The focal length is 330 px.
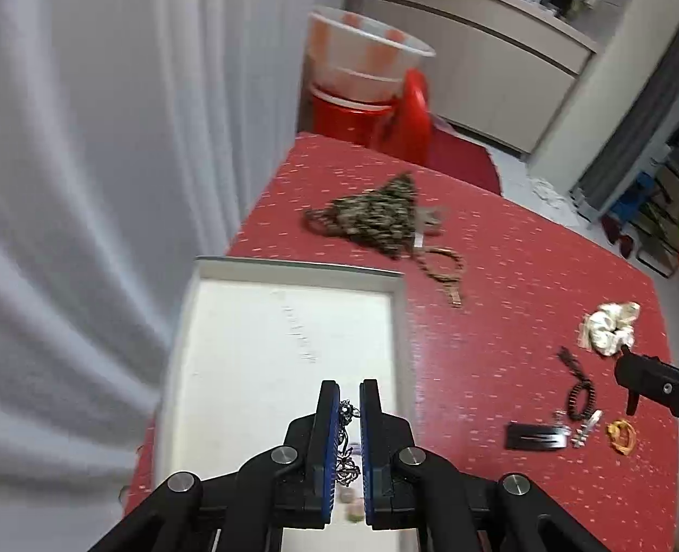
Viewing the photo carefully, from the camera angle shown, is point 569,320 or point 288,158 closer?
point 569,320

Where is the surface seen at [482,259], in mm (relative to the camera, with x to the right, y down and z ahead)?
(187, -24, 410)

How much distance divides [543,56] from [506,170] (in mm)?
680

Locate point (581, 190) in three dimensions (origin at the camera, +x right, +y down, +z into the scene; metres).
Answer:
(1.346, -0.515, 1.482)

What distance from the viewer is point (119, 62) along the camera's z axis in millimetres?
274

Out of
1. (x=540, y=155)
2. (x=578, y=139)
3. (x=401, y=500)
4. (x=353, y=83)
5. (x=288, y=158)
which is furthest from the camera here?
(x=540, y=155)

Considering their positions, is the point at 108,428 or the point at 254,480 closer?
the point at 254,480

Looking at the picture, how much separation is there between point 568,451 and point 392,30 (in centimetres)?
141.3

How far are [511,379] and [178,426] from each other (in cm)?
34.1

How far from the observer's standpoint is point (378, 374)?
30.3 centimetres

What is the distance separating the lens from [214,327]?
0.997ft

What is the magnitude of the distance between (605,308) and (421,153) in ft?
1.916

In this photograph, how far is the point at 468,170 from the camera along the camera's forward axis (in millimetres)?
943

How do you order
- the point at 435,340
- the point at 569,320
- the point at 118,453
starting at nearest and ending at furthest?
the point at 435,340 < the point at 569,320 < the point at 118,453

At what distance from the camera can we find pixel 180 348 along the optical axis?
0.924 ft

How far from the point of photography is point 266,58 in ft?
2.112

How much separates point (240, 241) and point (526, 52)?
1608 millimetres

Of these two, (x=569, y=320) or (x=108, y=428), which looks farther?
(x=108, y=428)

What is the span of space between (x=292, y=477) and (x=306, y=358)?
0.757ft

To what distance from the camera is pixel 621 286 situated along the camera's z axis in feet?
1.458

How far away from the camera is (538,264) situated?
0.426 meters

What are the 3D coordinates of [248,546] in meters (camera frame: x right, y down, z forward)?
(-0.018, 0.050, 0.046)

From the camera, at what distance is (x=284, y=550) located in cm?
20.2
